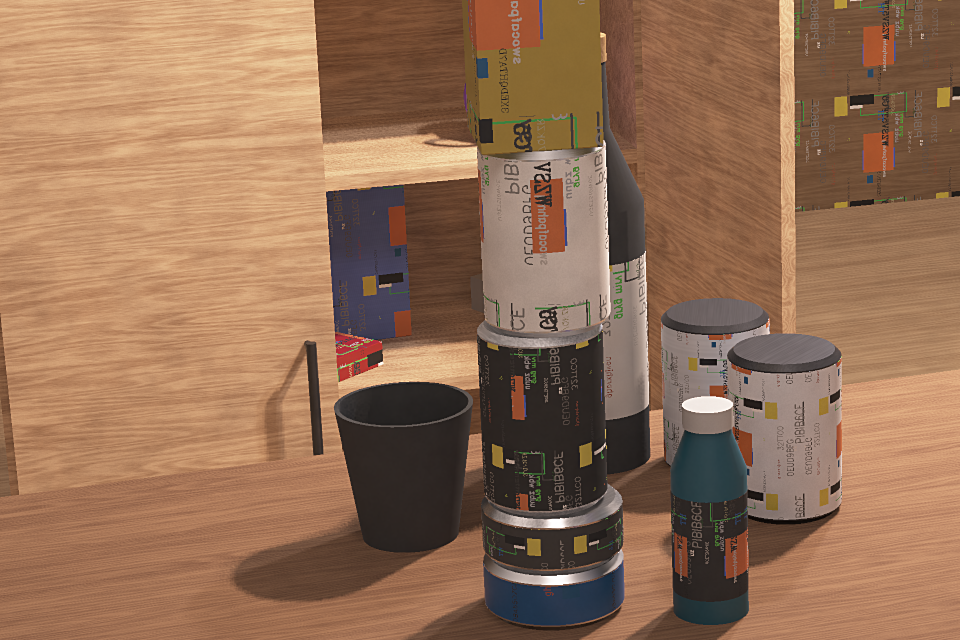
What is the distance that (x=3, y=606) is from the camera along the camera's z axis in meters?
1.548

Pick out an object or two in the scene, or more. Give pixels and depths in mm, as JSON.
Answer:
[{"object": "cup", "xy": [406, 461], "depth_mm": 1575}]

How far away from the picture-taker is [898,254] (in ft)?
15.553

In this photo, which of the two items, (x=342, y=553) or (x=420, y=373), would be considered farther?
(x=420, y=373)

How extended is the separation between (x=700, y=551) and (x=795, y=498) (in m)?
0.168

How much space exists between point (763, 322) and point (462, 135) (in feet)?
3.445

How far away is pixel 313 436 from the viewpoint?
2.565 metres

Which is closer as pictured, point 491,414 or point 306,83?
point 491,414

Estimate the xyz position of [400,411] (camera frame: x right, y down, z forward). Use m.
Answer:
(-0.053, 0.061, 1.650)

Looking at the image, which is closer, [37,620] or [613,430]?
[37,620]

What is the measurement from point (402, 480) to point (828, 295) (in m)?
3.003

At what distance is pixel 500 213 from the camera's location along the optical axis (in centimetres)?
141.5

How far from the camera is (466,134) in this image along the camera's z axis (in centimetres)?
270.1

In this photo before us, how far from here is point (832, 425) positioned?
1.611m

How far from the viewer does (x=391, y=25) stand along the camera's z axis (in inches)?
110.12

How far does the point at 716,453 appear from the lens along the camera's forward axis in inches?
57.07

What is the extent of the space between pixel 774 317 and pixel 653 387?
35.1 centimetres

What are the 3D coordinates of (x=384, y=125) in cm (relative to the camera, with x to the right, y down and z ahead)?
(-10.6, -21.6, 276.2)
